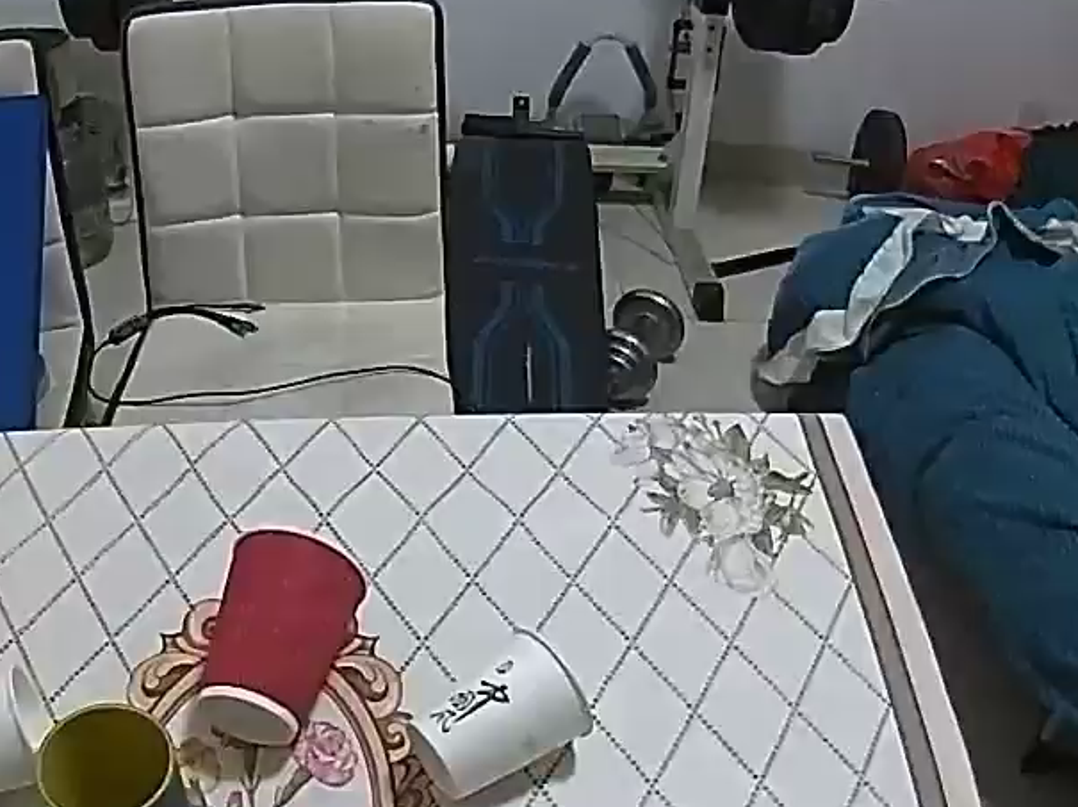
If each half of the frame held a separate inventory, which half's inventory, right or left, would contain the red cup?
left
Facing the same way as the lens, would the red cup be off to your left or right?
left
